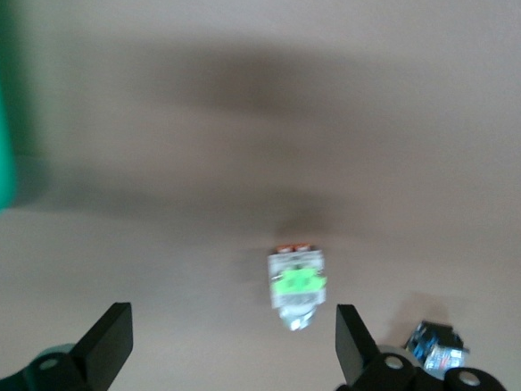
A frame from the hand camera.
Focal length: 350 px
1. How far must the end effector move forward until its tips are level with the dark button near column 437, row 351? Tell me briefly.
Estimated 4.9 in.
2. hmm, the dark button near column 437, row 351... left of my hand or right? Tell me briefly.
right
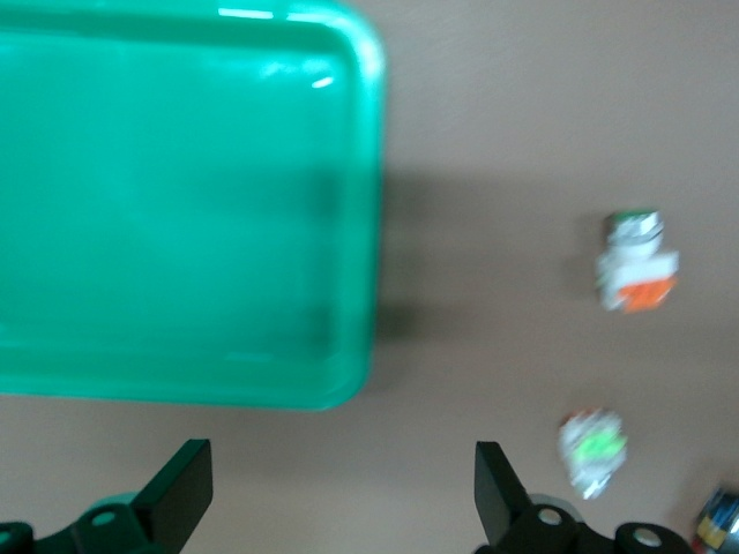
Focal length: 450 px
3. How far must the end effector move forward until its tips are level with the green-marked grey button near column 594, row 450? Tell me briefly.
Estimated 7.1 in.
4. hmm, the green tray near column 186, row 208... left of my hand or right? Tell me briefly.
left
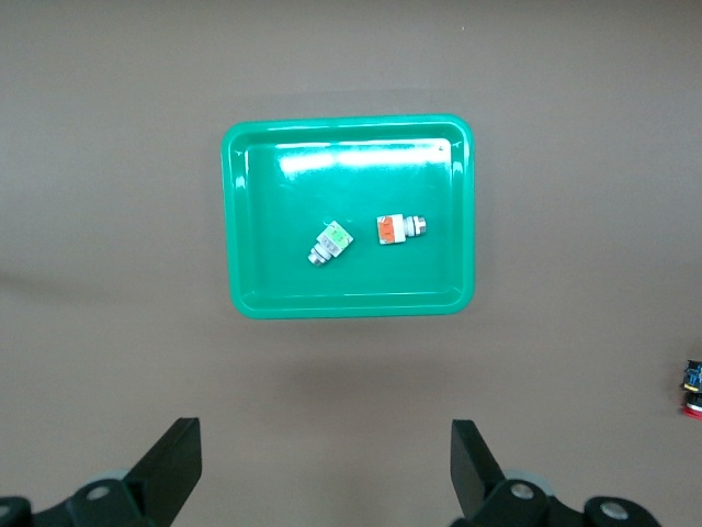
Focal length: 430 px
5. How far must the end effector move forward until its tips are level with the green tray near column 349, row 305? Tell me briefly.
Estimated 16.5 in.
